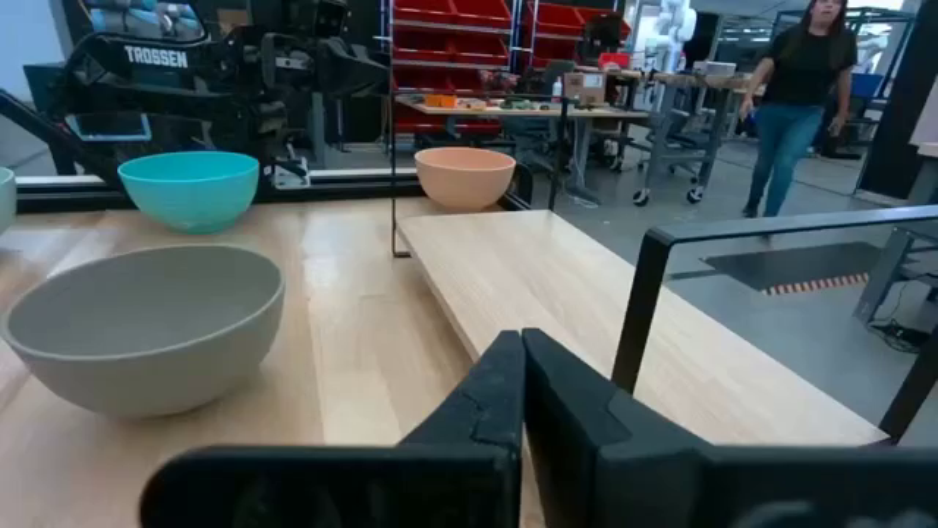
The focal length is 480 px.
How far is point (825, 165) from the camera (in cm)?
521.3
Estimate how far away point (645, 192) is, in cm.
373.0
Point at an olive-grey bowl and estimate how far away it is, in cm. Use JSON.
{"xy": [141, 332], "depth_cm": 33.8}
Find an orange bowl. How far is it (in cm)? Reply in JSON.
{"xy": [463, 175], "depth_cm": 63.7}
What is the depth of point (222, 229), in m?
0.58
